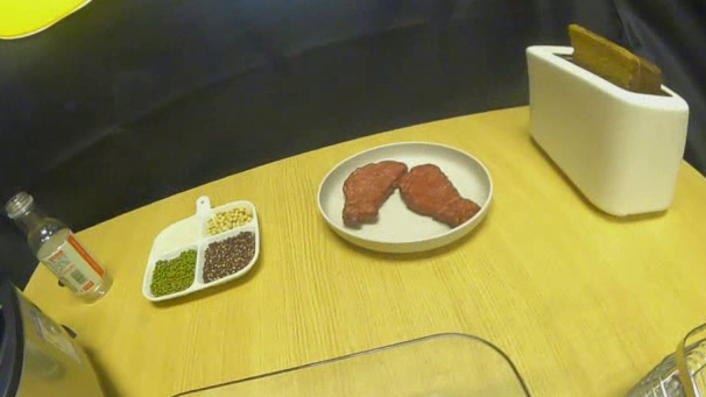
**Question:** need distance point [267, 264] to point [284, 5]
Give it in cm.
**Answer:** approximately 49.7 centimetres

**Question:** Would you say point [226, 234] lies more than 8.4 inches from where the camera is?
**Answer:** yes

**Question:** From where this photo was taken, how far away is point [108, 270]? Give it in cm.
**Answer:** approximately 47.9 centimetres

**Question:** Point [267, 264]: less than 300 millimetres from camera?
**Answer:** no

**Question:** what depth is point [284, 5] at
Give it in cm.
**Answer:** approximately 56.4 centimetres

